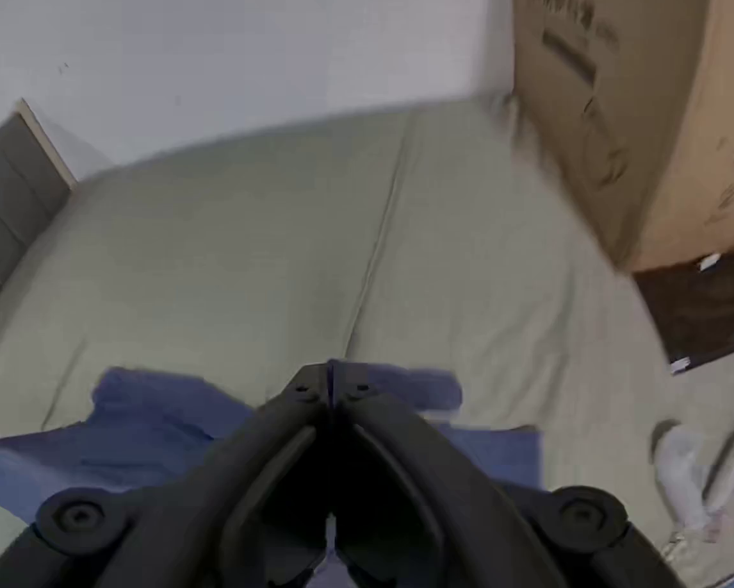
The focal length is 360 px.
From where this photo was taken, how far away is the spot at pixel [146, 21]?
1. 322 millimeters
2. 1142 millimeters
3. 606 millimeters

3. 606 millimeters

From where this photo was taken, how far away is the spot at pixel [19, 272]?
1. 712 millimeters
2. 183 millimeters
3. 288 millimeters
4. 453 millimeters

1. 712 millimeters

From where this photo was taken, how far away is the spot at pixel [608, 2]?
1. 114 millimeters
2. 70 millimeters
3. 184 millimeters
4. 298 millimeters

4. 298 millimeters

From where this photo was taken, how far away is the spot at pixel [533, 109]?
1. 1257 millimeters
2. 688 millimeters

2. 688 millimeters

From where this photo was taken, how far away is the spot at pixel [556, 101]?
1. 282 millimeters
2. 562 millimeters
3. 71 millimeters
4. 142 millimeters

2. 562 millimeters

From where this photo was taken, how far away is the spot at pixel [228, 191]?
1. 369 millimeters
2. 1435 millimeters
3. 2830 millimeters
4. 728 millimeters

4. 728 millimeters

